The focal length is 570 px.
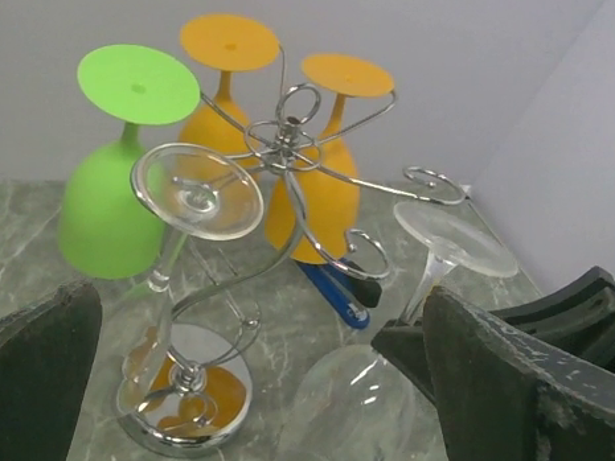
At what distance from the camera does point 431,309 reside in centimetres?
14.3

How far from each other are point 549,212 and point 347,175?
61.9cm

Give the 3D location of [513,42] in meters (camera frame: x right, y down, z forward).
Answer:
(0.315, -0.288, 0.881)

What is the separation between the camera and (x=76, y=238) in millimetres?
425

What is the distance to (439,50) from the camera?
2.737ft

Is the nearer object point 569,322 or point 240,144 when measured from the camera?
point 569,322

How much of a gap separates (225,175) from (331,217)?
0.619 ft

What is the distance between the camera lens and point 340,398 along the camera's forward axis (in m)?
0.333

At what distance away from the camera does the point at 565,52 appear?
94.1 centimetres

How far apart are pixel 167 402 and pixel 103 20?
0.409 m

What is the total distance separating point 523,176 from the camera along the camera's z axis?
1.027 m

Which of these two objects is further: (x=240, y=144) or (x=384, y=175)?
(x=384, y=175)

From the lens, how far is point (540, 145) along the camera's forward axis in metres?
0.996

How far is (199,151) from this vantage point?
0.319 m

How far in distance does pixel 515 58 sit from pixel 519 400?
917 mm

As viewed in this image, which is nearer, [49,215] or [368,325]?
[49,215]

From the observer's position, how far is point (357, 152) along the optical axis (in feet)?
3.050

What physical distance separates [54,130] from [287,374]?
1.330 ft

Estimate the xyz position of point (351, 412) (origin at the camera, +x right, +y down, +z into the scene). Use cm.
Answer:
(2.5, 10.5, 33.0)

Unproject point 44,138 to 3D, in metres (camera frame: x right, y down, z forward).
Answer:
(-0.323, -0.113, 0.684)

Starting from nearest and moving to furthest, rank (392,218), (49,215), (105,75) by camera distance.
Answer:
(105,75)
(49,215)
(392,218)

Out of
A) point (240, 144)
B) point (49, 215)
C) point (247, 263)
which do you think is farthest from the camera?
point (247, 263)

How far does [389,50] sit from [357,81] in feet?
1.263
